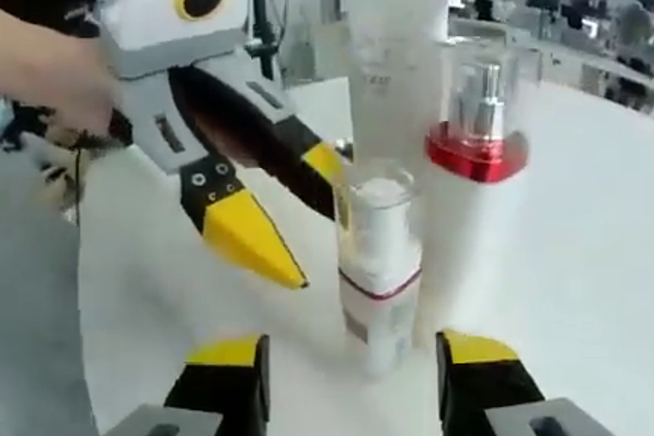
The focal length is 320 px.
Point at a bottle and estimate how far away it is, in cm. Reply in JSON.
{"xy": [380, 250], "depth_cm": 11.3}
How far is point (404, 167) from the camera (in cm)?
15.3
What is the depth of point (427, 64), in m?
0.126
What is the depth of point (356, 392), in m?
0.157
